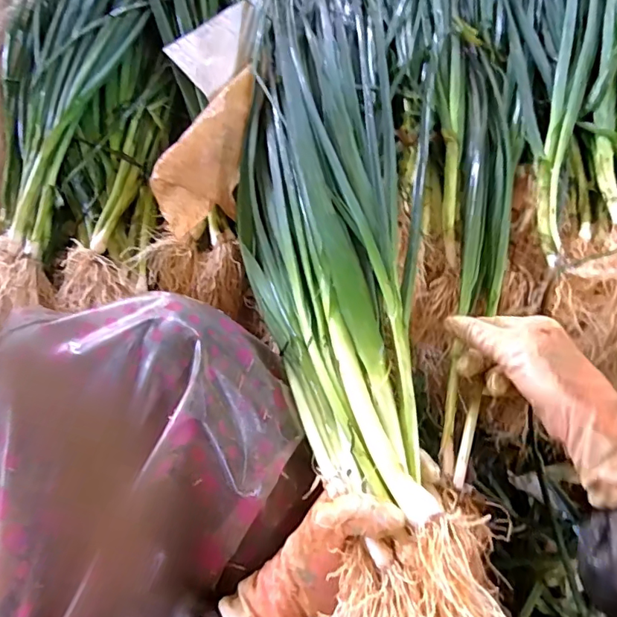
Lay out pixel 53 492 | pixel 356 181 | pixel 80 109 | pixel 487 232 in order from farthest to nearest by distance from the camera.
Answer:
pixel 80 109, pixel 487 232, pixel 356 181, pixel 53 492

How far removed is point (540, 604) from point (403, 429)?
0.409 meters

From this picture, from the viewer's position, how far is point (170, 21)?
59.4 cm

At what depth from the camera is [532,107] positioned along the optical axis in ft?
1.862

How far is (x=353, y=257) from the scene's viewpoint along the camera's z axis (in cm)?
40.4

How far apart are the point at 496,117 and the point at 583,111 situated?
3.54 inches

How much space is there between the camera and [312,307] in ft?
1.377

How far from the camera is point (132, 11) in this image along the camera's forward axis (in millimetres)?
602

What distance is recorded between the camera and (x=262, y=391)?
392 millimetres

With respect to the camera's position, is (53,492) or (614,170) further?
(614,170)

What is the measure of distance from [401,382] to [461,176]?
0.886 ft

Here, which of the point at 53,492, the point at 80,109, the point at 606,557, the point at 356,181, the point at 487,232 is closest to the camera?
the point at 606,557

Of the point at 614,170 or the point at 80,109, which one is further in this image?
the point at 80,109

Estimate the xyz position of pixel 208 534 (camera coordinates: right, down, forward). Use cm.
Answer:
(-7.3, 16.1, 35.7)

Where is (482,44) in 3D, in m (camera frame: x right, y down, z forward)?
(0.216, -0.330, 0.600)

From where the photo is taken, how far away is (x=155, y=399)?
36.6 cm

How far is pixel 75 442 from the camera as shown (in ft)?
1.161

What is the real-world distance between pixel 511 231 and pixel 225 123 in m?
0.327

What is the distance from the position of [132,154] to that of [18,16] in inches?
12.98

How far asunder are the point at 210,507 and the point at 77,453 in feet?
0.339

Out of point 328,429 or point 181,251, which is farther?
point 181,251

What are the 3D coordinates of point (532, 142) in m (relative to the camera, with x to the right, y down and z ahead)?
(0.245, -0.184, 0.541)

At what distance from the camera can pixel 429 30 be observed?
598 mm
